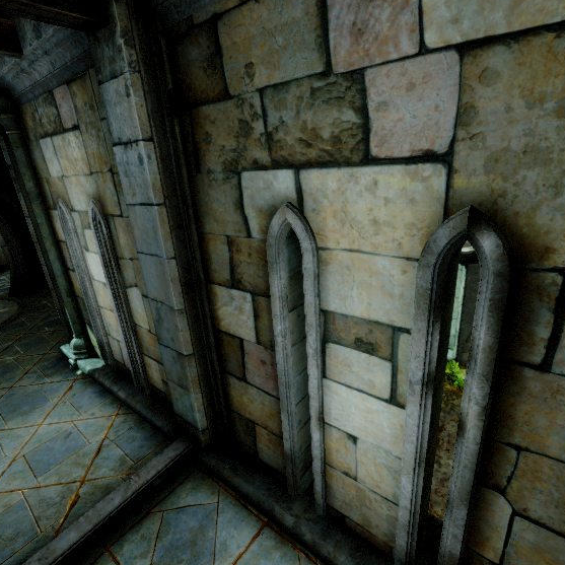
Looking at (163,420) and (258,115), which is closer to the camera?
(258,115)

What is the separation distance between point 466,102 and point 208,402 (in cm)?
312

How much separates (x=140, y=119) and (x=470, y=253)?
469 inches

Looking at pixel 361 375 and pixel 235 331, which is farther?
pixel 235 331

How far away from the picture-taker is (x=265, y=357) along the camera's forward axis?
8.50 feet

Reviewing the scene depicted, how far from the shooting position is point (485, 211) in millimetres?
1361

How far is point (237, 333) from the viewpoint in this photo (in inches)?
107

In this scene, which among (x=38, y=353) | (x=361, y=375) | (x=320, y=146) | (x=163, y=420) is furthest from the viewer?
(x=38, y=353)

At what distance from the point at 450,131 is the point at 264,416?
98.8 inches

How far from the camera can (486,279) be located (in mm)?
1433

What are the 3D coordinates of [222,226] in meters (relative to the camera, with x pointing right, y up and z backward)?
(-0.45, 0.41, -2.41)

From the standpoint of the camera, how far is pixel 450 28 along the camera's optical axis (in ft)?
4.07

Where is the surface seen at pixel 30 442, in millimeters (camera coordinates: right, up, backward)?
(-3010, -1919, -3867)

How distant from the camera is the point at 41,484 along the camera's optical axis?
333 cm

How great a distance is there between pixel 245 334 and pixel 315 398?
0.75 metres

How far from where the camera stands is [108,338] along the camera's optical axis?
473 cm

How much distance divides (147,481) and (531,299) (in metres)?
3.46

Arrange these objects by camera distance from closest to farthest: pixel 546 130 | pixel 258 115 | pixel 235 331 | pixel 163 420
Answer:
pixel 546 130 → pixel 258 115 → pixel 235 331 → pixel 163 420

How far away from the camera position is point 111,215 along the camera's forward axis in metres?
3.46

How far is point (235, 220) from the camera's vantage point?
2.30m

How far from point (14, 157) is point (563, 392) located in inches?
242

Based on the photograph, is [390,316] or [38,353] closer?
[390,316]

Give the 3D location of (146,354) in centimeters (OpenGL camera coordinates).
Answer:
(-170, -90, -405)
